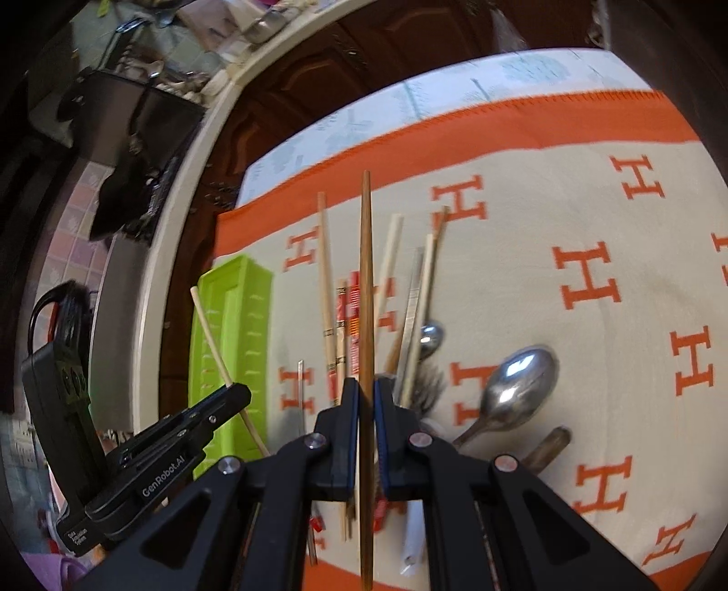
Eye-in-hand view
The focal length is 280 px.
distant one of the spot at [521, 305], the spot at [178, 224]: spot at [178, 224]
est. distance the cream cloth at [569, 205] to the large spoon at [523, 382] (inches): 5.4
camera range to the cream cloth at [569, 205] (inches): 6.2
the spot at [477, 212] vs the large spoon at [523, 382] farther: spot at [477, 212]
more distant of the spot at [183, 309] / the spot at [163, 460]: spot at [183, 309]
